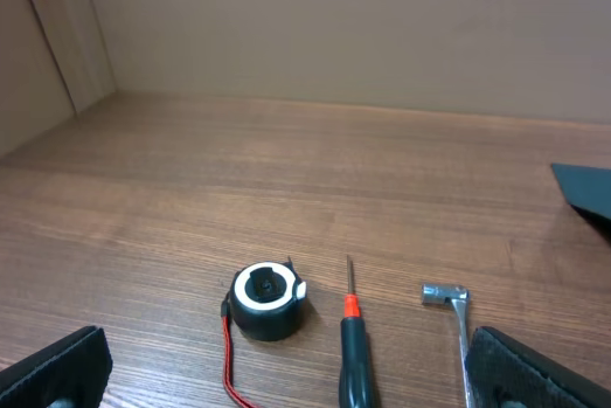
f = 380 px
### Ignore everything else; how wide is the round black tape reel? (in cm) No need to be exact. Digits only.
5

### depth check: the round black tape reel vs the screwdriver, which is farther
round black tape reel

